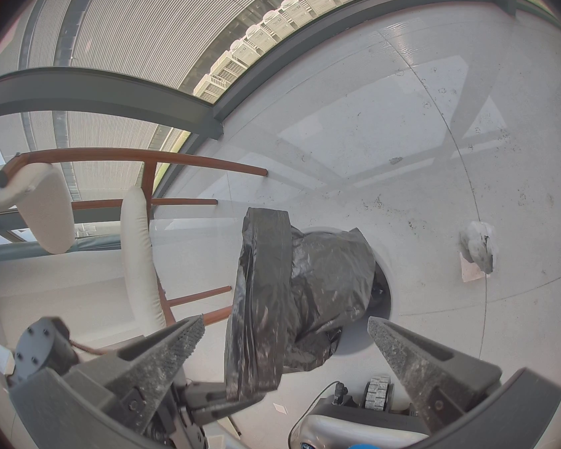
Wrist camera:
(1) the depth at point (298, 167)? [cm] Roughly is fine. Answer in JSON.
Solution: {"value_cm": 53}
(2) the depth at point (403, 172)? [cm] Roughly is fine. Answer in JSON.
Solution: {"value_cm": 35}
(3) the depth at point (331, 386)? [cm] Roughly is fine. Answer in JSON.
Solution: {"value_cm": 44}
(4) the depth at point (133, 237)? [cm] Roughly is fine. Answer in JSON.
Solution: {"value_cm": 26}
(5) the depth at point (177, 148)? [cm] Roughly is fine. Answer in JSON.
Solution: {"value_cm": 97}
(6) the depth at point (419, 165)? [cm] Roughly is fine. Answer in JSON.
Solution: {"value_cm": 32}
